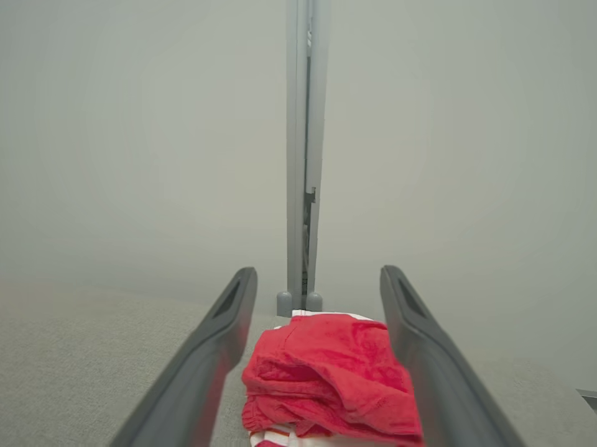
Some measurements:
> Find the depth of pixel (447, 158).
57.9 centimeters
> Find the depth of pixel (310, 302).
77.6 centimeters
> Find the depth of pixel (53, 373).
33.4 centimeters
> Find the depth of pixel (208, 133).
65.9 centimeters
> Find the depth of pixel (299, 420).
26.4 centimeters
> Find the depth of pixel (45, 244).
86.5 centimeters
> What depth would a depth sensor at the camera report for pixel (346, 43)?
54.8 centimeters
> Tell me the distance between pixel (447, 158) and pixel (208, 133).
48.6 centimeters
